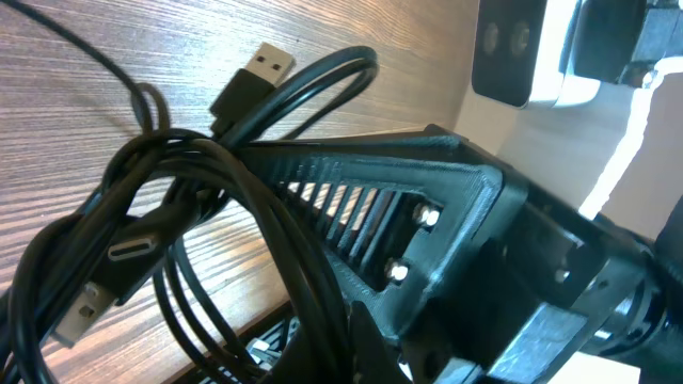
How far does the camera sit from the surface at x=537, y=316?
91 mm.

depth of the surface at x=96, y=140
203 mm.

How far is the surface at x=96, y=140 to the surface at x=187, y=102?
63 mm.

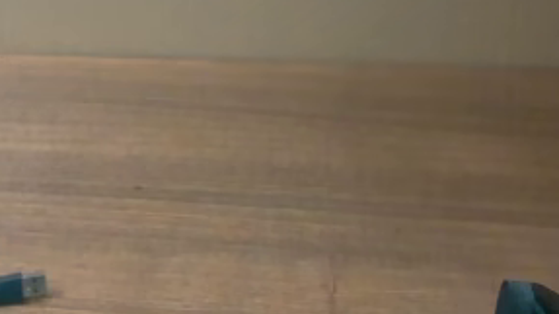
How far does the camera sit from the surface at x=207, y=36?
616 mm.

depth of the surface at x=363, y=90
583 mm.

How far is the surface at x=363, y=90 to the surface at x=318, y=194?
168 mm.

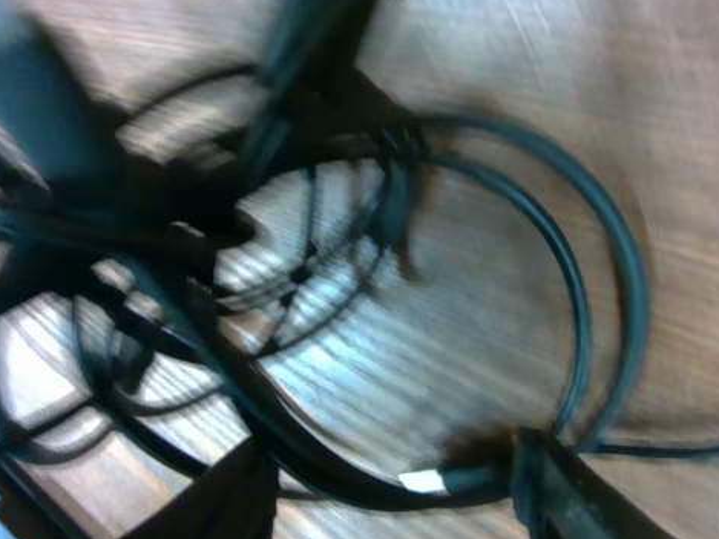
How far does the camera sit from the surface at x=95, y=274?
88 mm.

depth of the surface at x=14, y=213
81 mm.

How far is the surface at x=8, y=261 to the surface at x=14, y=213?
8 mm.

